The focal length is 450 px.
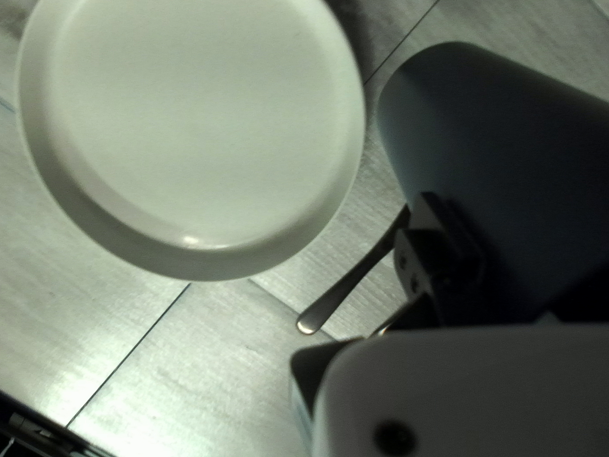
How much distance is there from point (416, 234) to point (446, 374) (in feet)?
0.188

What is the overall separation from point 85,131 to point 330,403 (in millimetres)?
331

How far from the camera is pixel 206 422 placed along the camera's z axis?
49.2cm

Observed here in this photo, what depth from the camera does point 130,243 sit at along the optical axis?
360 millimetres

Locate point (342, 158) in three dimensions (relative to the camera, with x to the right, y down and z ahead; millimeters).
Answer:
(27, -51, 337)

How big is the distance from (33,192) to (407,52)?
0.316 m

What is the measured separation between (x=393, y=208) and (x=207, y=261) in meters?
0.155

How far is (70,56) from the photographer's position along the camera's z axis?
31.2 cm

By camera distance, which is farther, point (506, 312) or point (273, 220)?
point (273, 220)

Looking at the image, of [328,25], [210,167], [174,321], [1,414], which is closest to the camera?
[328,25]

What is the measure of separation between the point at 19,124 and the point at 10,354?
0.273m

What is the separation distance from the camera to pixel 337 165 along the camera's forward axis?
13.44 inches

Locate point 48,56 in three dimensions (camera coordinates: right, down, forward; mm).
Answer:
(-183, -123, 309)

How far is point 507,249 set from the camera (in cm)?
10.6

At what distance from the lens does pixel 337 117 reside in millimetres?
328

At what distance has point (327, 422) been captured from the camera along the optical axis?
2.89 inches

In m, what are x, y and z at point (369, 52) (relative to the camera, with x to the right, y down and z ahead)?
(0.043, -0.119, 0.312)

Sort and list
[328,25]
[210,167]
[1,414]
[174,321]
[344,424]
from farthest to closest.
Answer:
[1,414] → [174,321] → [210,167] → [328,25] → [344,424]

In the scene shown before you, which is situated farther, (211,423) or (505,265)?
(211,423)

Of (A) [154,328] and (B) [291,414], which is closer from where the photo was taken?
(B) [291,414]

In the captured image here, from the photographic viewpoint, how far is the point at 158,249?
36.7 cm

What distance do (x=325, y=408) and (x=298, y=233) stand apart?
0.914 feet

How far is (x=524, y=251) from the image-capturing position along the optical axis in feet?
0.332
